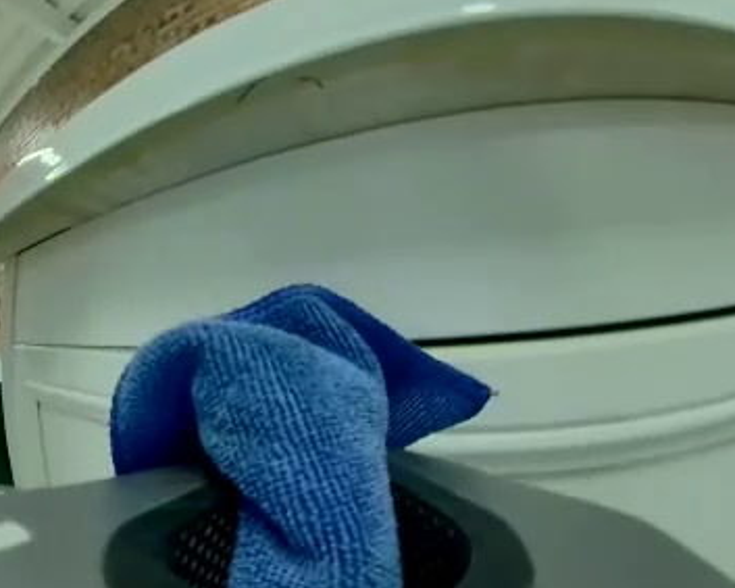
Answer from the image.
distance to pixel (196,134) minus distance to pixel (169,343) (centimeters): 4.4
pixel (105,151) compared to pixel (379,19), nearer: pixel (379,19)
pixel (375,46) z-depth (centimeters): 8.5
camera range to pixel (359,488) (centimeters): 6.4
camera-to-pixel (165,142) distance (centimeters): 11.7
pixel (359,488) / pixel (169,343) distance (centimeters): 6.0
